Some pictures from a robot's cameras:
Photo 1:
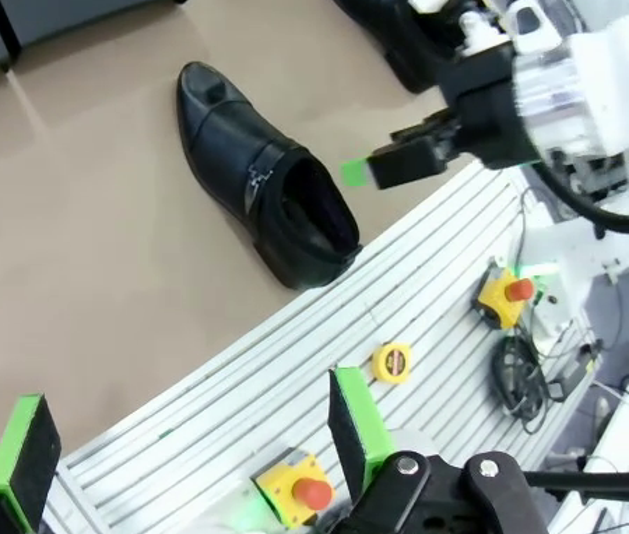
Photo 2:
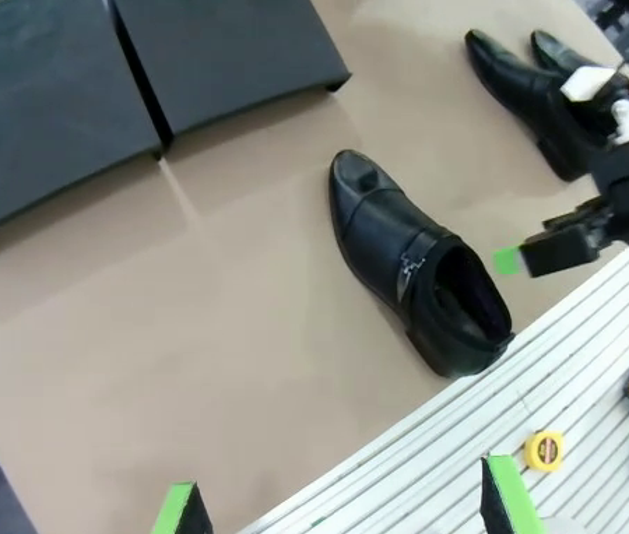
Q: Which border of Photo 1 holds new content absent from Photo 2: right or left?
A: right
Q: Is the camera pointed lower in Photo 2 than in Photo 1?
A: no
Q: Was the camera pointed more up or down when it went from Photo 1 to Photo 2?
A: up
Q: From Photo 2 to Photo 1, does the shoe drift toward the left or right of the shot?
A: left
